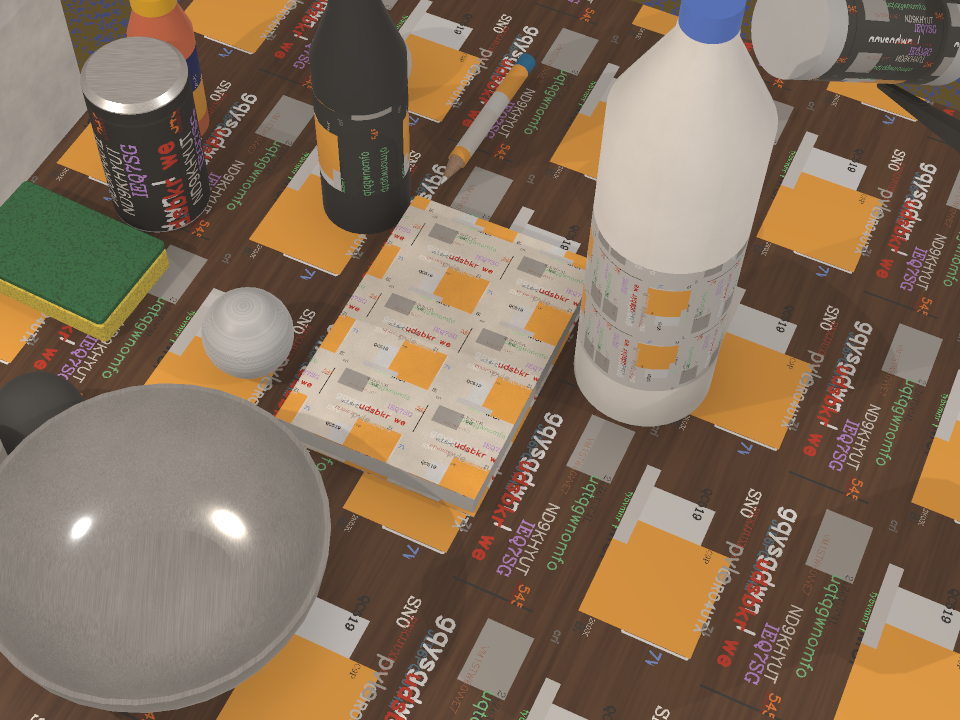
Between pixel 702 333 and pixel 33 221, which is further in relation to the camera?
pixel 33 221

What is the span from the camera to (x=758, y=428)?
0.954m

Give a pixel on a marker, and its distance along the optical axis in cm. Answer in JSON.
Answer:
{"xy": [489, 115], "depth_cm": 108.1}

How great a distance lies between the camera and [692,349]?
2.922ft

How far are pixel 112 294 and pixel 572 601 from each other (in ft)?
1.142

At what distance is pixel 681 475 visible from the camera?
93.4 centimetres

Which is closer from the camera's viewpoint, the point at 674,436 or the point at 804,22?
the point at 804,22

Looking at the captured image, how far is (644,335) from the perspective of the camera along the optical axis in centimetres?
87.5

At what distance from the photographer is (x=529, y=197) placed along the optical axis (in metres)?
1.056

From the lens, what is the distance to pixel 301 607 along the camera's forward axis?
800 millimetres

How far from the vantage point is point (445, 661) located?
863 millimetres

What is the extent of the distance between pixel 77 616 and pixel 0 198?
78.6 cm

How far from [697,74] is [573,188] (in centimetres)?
32.7

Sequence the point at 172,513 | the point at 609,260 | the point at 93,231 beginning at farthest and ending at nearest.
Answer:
the point at 93,231 > the point at 172,513 > the point at 609,260

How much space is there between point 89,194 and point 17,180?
55.4cm

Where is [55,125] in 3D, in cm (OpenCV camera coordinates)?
(-43.8, -24.2, 158.7)

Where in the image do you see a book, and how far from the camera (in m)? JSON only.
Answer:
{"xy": [439, 354], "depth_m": 0.954}

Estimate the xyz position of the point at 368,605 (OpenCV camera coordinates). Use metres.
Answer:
(-0.064, 0.141, 0.881)

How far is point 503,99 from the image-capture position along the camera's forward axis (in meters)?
1.091
